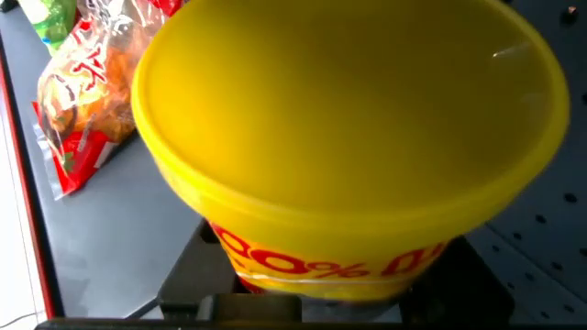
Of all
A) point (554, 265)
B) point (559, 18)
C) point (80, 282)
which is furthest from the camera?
point (80, 282)

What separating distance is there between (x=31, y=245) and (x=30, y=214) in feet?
0.119

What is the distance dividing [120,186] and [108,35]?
0.145 metres

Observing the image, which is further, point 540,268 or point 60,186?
point 60,186

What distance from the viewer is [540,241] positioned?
0.190 m

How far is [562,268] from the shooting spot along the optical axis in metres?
0.188

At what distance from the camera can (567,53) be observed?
0.134 meters

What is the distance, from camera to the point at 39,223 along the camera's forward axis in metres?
0.291

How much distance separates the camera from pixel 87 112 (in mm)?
299

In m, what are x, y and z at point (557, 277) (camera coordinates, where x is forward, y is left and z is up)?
(0.193, -0.170, -0.071)

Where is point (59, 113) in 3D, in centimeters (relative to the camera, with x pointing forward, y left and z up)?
(29.0, 22.3, 5.1)

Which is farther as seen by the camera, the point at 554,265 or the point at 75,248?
the point at 75,248

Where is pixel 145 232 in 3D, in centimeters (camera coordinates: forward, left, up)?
(27.9, 13.5, -6.2)

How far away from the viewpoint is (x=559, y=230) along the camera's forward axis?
0.177 meters

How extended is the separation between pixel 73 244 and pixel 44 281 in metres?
0.034

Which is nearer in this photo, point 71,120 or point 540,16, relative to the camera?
point 540,16

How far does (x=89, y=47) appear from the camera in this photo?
0.285 meters

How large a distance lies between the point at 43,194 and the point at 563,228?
0.433 metres

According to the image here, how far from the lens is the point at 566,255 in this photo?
0.181 meters

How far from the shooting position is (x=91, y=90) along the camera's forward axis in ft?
0.936

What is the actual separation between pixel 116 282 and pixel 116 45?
209 millimetres

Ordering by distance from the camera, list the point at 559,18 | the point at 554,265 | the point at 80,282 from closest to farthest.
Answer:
the point at 559,18 → the point at 554,265 → the point at 80,282

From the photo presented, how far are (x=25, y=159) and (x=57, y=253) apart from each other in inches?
5.62
